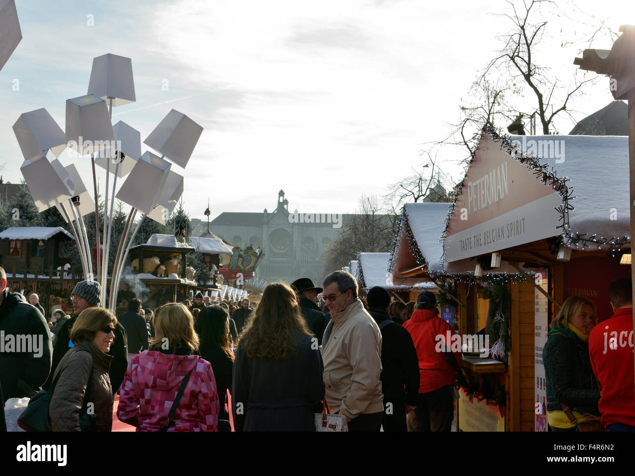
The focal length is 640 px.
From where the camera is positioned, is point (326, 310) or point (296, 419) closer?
point (296, 419)

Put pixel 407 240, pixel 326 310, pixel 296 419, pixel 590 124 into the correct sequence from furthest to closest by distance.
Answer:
1. pixel 590 124
2. pixel 326 310
3. pixel 407 240
4. pixel 296 419

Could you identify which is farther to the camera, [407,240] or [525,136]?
[407,240]

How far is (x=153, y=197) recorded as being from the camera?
14.3m

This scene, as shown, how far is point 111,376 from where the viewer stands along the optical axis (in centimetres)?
515

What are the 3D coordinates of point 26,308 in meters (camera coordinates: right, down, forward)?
(-2.34, 0.57, 5.14)

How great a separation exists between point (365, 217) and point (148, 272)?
28713 millimetres

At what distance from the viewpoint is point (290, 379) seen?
12.6 feet

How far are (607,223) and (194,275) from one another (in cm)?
3190

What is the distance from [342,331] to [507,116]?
19896mm

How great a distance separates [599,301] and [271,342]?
448cm

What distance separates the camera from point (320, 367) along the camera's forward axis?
3.92 meters

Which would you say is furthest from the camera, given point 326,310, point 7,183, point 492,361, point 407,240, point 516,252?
point 7,183

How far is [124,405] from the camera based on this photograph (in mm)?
4011

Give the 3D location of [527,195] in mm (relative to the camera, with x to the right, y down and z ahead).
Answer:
(1700, -344, 5178)

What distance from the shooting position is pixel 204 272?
3741 centimetres

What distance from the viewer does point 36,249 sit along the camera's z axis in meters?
23.7

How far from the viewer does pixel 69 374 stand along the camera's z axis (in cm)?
371

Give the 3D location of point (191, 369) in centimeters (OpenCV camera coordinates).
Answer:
(-79, 82, 402)

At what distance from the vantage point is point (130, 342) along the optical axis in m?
11.1

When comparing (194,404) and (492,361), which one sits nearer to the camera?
(194,404)

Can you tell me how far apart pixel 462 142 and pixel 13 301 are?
19665 mm

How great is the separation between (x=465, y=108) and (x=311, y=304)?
1842cm
